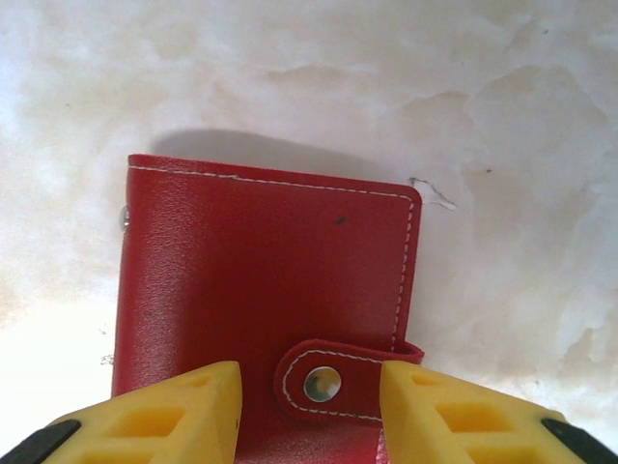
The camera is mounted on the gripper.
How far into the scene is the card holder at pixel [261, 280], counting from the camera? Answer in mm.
I'd estimate 93 millimeters.
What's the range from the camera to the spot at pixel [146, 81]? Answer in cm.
Somewhere near 10.0 centimeters.
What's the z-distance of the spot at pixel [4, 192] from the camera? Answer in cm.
10.0 centimeters.
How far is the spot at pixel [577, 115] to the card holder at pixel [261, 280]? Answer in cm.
approx 10.7 centimeters
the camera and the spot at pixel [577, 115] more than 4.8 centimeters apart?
Yes
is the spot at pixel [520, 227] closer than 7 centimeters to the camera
No
